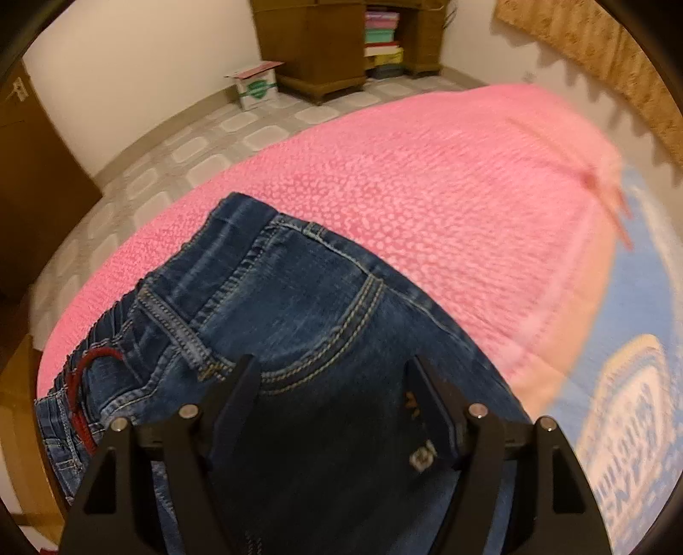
Q1. Distance from the cardboard box at pixel (256, 86) to pixel (529, 232)?
Options: 1179 cm | 284 cm | 578 cm | 139 cm
A1. 139 cm

Q2. Is the cardboard box at pixel (256, 86) out past 240 cm from the camera?
Options: No | Yes
A2. No

Q3. How far is pixel (515, 428) from me, looking through this camera?
Options: 1 cm | 13 cm | 3 cm | 6 cm
A3. 6 cm

Q4. Range to pixel (464, 198)?
Options: 16 cm | 23 cm
A4. 16 cm

